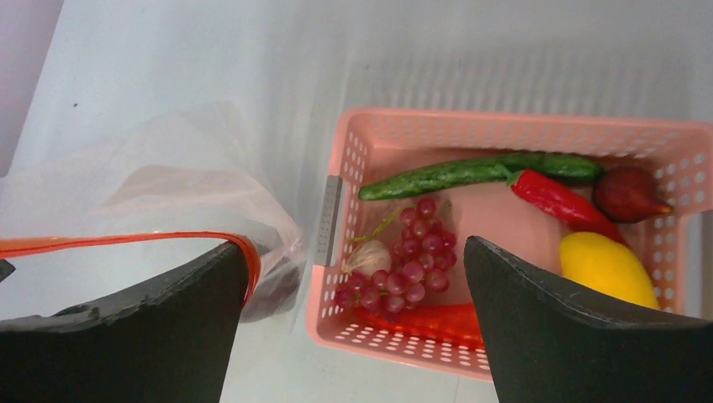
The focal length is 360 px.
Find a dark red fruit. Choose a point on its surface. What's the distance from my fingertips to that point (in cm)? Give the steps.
Where the fingertips would meet: at (358, 244), depth ≈ 14.9 cm
Dark red fruit: at (627, 194), depth ≈ 29.3 cm
Ahead = object depth − fingertip depth = 29.3 − 14.9 = 14.4 cm
Right of the fingertips ≈ 22.0 cm
Down from the fingertips ≈ -2.4 cm
Total distance = √(ahead² + right² + down²) = √(14.4² + 22.0² + (-2.4)²) = 26.4 cm
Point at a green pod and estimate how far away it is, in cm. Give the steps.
Pixel: (472, 171)
Edges: (371, 183), (597, 163)
Span in the image = √((597 − 371)² + (183 − 163)²) = 227 px
Real span ≈ 20.7 cm
Distance from the camera = focal length × real span / span in the image = 360 × 20.7 / 227 = 32.8 cm
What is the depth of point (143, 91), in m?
0.503
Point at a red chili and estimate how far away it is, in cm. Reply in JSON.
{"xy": [555, 201], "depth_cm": 31.2}
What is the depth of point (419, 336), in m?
0.338
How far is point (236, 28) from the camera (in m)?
0.481
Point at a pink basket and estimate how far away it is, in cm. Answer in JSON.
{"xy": [404, 127], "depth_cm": 34.2}
